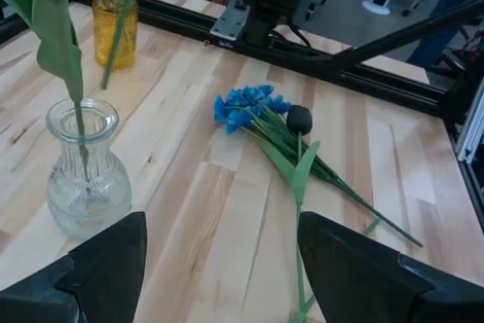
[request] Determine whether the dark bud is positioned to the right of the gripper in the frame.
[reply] Yes.
